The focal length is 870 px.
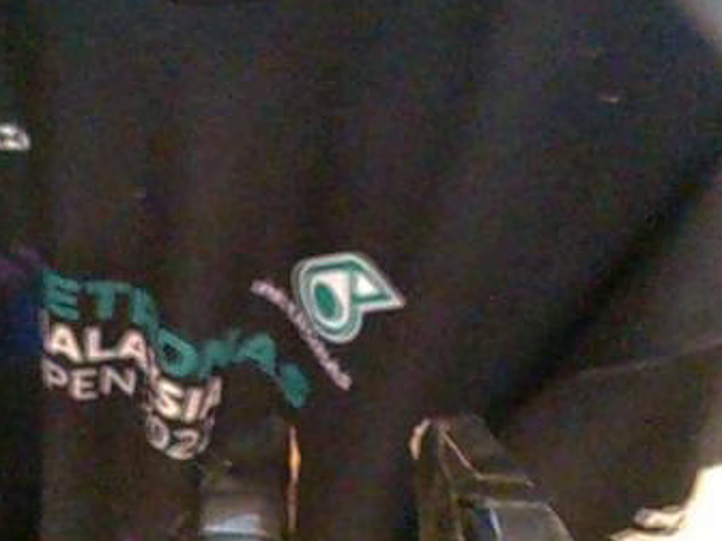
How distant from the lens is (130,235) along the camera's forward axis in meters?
0.33

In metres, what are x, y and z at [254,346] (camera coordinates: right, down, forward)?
(-0.043, 0.031, 0.347)

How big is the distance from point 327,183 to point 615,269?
0.09m

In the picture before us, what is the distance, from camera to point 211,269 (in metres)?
0.32

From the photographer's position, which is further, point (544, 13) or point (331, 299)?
point (331, 299)

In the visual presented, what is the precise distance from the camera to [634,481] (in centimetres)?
27.6

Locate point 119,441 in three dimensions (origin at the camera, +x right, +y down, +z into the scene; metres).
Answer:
(-0.121, 0.085, 0.420)

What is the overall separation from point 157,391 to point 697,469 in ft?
0.72

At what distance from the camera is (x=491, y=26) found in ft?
0.75

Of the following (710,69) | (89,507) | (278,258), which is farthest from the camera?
(89,507)

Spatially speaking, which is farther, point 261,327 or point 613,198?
point 261,327

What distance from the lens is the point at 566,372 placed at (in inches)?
11.09

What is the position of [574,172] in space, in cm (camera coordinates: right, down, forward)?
(5.6, -2.5, 24.2)

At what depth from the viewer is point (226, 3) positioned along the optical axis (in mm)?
241

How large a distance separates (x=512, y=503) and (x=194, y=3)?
0.653 ft

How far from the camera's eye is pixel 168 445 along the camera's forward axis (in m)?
0.40

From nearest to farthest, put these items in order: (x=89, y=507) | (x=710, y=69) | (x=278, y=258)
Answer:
(x=710, y=69) < (x=278, y=258) < (x=89, y=507)

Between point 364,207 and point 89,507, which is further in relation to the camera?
point 89,507

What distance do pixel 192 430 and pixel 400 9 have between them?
222 millimetres

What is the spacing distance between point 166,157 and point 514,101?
11.8cm

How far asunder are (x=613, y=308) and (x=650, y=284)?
0.57 inches

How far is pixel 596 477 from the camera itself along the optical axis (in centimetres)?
28.0

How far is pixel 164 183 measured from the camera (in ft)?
0.99
